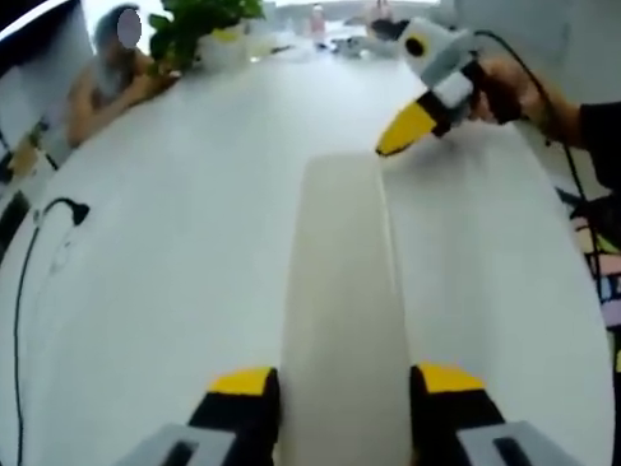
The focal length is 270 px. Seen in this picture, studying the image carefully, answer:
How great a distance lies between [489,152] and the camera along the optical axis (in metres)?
0.231

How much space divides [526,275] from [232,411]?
19.0 cm

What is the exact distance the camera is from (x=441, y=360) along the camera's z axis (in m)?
0.118

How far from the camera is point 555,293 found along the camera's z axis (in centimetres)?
12.2

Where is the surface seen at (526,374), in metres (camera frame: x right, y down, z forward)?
(0.121, 0.081, 0.098)

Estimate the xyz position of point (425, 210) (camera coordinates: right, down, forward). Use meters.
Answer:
(0.087, -0.018, 0.189)

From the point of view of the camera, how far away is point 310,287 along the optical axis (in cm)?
12.1

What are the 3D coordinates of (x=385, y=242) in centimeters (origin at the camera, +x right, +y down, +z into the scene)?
(3.9, 0.5, 13.3)

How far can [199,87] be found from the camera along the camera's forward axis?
0.590 m

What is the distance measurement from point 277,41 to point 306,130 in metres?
0.965

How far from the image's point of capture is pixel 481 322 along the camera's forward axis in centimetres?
12.6

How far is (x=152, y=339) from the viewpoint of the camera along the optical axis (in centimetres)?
15.5

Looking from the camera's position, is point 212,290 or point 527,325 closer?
point 527,325

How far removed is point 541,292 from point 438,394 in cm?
12.5

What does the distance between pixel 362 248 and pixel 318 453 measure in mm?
96

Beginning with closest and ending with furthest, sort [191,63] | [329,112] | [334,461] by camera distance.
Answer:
[334,461], [329,112], [191,63]

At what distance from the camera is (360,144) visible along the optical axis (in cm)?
26.0

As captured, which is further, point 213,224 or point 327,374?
point 213,224

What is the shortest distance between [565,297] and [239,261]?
0.787 ft

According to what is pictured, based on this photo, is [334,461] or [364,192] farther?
[364,192]

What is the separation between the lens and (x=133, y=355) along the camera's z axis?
148mm

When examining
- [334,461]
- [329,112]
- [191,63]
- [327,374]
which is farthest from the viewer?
[191,63]

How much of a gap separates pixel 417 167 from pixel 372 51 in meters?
0.500
